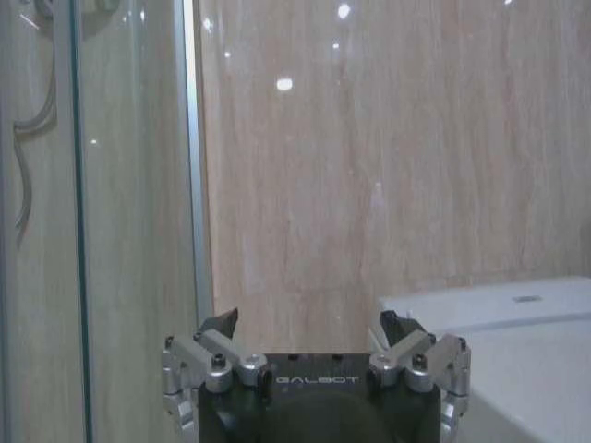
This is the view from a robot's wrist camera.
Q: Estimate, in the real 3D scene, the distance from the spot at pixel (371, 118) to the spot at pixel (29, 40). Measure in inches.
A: 30.7 inches
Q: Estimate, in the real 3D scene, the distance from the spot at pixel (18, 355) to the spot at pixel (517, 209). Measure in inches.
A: 41.9 inches
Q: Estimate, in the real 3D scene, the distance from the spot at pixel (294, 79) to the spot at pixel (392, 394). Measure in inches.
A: 23.8 inches
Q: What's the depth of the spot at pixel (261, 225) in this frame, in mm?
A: 613 millimeters
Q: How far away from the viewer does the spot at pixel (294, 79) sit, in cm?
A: 64.3 centimeters
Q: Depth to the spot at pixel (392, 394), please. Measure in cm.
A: 11.5 centimeters
